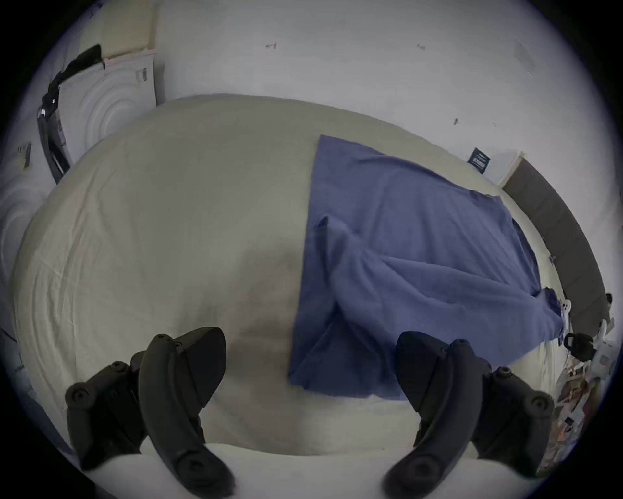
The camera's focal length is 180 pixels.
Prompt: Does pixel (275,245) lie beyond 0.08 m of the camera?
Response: yes

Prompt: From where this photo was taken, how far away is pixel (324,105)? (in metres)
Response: Pixel (324,105) sits about 0.665 m away.

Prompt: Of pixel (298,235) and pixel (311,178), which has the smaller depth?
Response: pixel (298,235)

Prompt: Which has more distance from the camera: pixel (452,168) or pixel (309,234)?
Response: Pixel (452,168).

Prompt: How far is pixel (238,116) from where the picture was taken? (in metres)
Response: Pixel (238,116) sits about 0.348 m away.

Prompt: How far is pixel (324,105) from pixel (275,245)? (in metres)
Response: About 0.836 m.

